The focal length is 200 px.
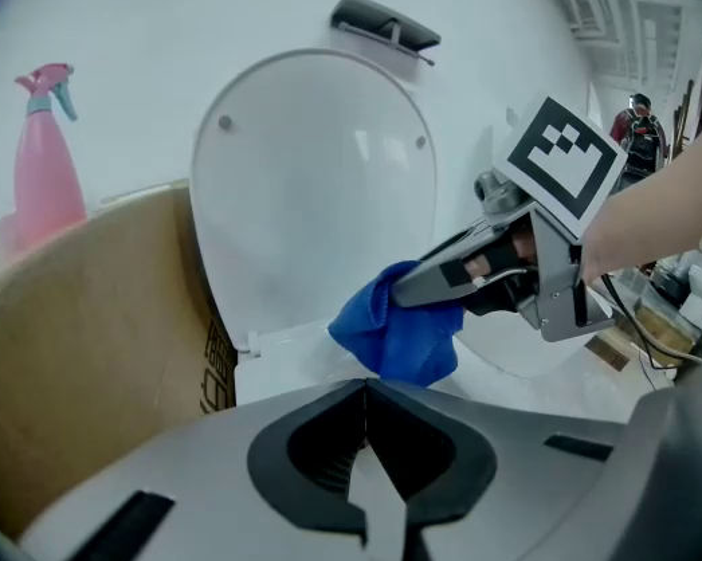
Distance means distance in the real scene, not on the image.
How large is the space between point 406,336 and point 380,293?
44 mm

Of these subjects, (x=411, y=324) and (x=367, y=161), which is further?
(x=367, y=161)

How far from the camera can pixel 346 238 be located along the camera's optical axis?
301mm

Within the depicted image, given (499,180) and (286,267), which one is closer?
(499,180)

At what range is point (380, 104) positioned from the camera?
0.232 meters

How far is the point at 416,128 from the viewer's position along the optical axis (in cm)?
26.5

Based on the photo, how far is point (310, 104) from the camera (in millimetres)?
205

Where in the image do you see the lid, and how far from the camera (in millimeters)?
[312,185], 251 millimeters

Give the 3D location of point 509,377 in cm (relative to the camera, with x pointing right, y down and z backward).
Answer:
(65.9, 41.7, -66.6)

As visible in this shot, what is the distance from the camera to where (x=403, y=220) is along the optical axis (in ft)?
1.064

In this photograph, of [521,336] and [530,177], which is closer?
[530,177]

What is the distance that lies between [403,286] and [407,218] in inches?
8.09

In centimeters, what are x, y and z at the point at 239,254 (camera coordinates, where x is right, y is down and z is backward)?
(-14.4, -3.3, -24.5)

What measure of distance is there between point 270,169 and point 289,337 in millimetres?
240

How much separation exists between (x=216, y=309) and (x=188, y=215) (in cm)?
16.5

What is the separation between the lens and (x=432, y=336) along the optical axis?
161 millimetres

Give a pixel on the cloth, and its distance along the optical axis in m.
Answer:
(402, 332), 0.168 m

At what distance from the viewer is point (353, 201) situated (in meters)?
0.282

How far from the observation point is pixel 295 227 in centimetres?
26.5
